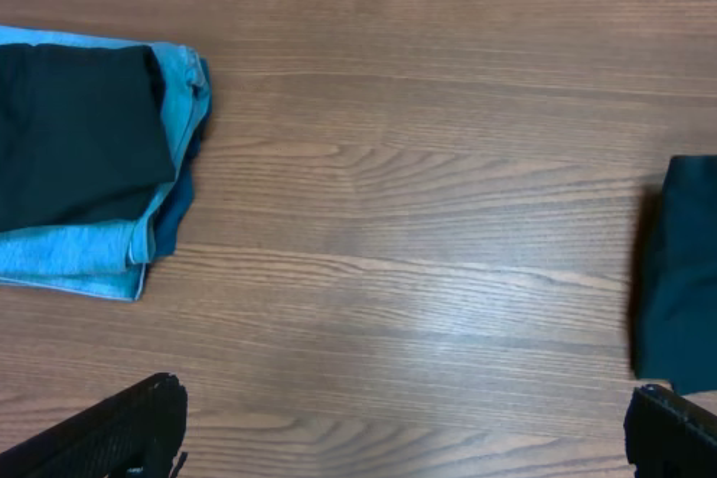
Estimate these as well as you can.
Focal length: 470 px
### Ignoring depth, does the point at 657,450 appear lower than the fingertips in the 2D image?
Yes.

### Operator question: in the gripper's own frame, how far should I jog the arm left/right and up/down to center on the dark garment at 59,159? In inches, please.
The alignment correction needed for the dark garment at 59,159 in the gripper frame is 11.7 in left and 1.7 in down.

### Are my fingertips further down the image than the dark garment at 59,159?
Yes.

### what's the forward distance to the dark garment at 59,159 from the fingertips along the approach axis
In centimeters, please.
The fingertips would draw even with the dark garment at 59,159 after a forward move of 31.1 cm.

